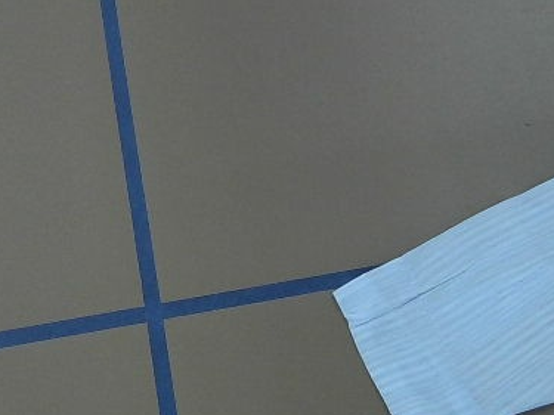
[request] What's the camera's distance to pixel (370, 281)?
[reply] Approximately 0.42 meters.
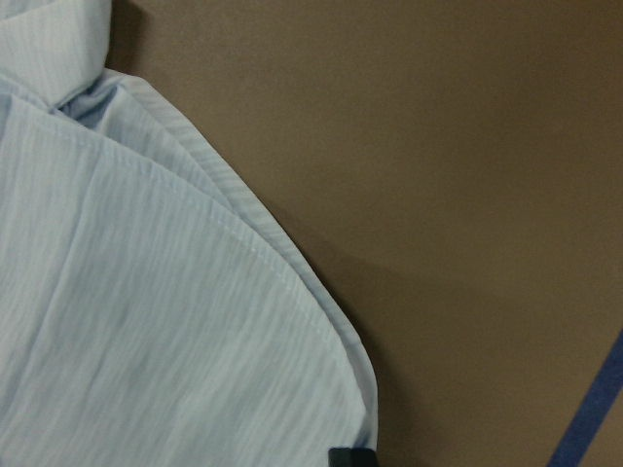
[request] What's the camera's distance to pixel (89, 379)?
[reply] Approximately 0.20 meters.
